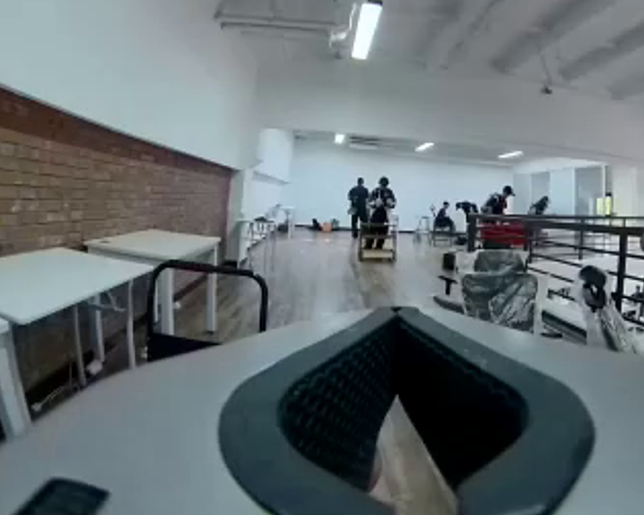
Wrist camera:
depth reading for the cart handle at pixel <209, 289> (metres):
2.46
est. distance the spot at <127, 213> to the cart handle at pixel <209, 289> (metres):
0.81
the spot at <346, 189> depth from viewpoint (metres):
5.64
estimated depth of the spot at <342, 211> (metres):
5.75
